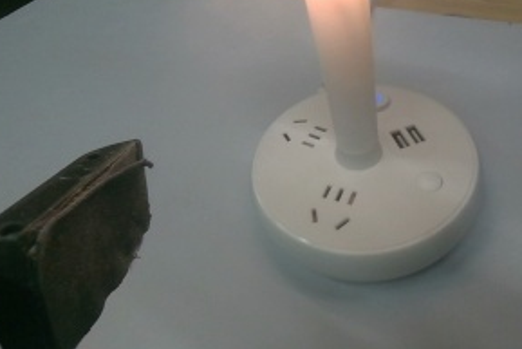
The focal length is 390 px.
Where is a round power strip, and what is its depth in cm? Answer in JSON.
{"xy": [369, 221], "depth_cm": 17.3}
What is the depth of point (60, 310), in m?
0.061
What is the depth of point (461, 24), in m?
0.320
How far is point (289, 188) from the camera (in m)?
0.194
